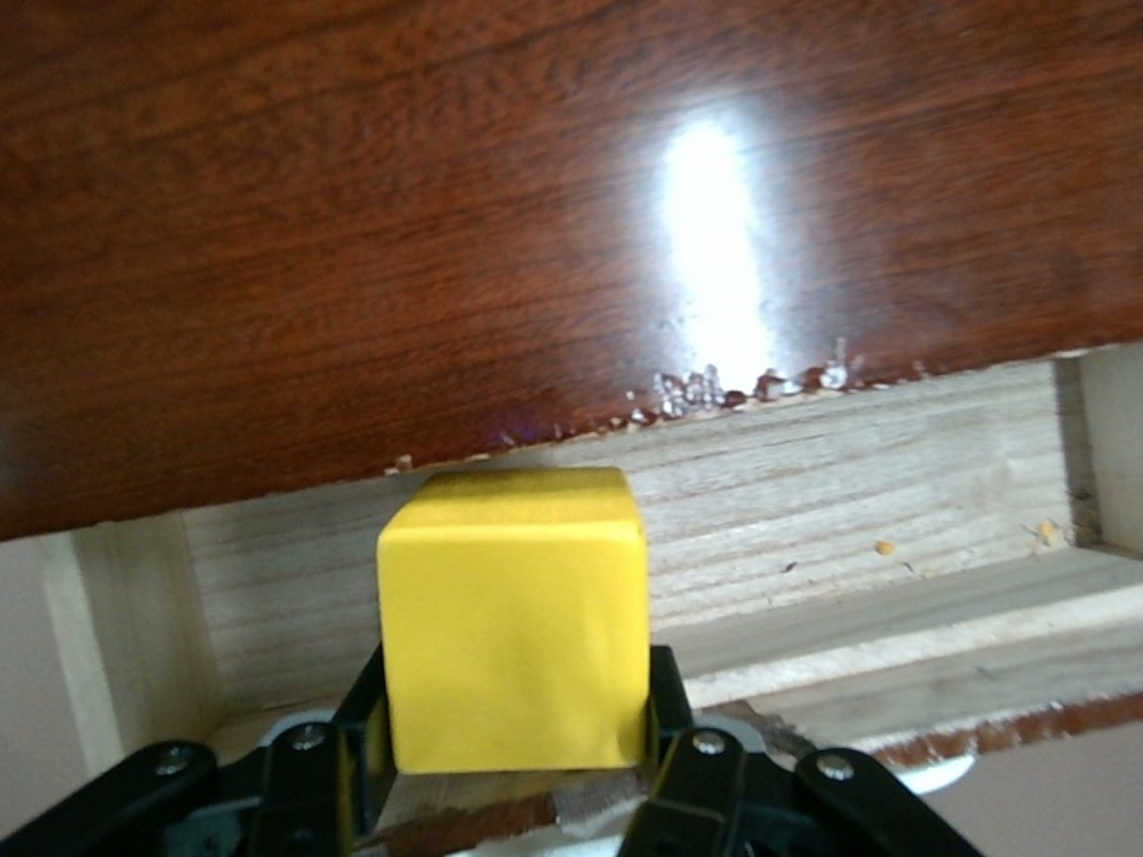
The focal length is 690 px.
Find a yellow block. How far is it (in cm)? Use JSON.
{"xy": [509, 570], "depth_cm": 12.3}
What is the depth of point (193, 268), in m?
0.128
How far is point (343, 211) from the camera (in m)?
0.128
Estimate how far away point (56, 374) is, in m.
0.128
